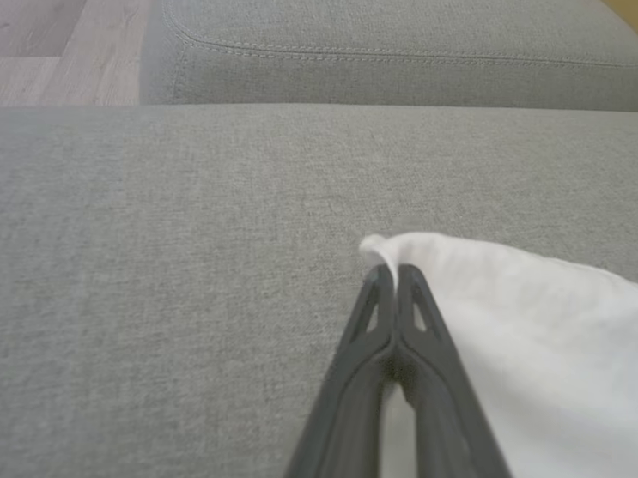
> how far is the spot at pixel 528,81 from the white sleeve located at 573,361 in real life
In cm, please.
Roughly 36.3cm
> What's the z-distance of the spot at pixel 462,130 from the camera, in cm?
Roughly 21.7cm
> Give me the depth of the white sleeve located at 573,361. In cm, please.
Roughly 11.0cm
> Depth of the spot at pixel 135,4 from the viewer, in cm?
Roughly 114.1cm
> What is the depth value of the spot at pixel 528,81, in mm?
Roughly 387mm
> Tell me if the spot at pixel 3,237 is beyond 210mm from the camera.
Nope
